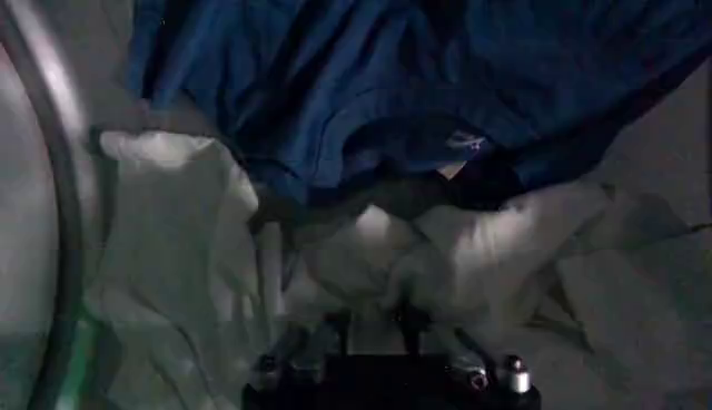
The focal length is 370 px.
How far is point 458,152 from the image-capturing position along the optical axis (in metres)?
0.16

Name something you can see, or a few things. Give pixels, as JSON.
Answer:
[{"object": "clothes", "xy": [423, 167]}]

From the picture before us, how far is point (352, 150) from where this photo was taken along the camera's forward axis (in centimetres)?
16.3

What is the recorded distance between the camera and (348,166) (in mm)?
164
